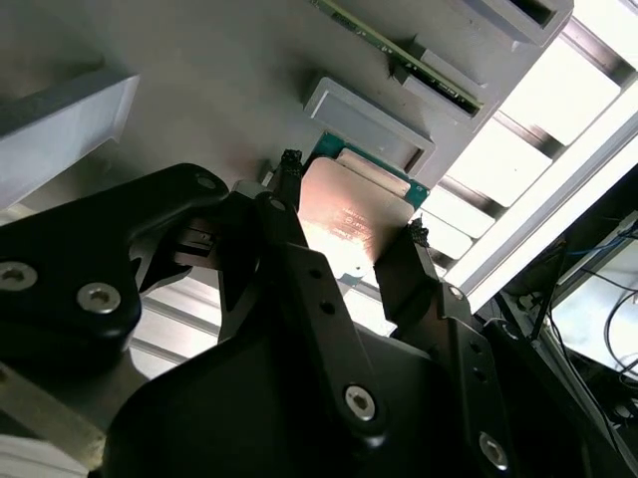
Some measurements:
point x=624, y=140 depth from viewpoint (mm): 188
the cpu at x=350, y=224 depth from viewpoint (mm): 145
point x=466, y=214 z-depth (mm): 211
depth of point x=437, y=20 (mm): 155
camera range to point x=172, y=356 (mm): 275
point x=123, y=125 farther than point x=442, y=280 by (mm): 53
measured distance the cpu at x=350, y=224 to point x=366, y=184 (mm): 17
